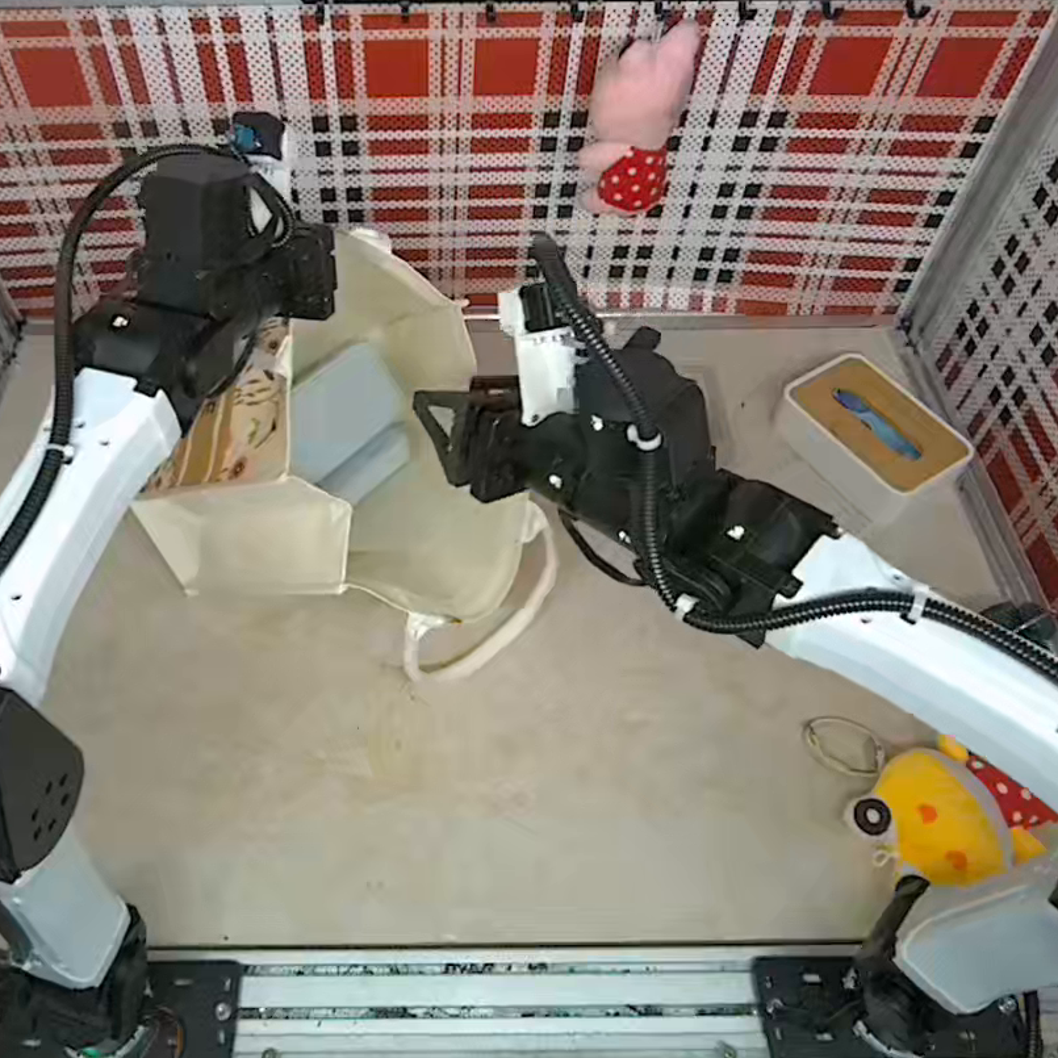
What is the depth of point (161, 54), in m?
0.990
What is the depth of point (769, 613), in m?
0.511
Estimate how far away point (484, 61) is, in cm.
99.7
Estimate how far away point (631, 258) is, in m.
1.245
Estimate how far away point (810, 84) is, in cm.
103.6
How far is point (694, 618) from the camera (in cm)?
52.3
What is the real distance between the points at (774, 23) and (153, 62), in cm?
63.8
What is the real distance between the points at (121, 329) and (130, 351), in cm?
1.7
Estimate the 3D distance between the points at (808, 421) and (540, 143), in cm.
43.1
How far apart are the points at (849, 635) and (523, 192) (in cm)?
76.6
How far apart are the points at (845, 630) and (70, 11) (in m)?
0.891
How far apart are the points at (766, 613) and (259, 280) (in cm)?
38.7
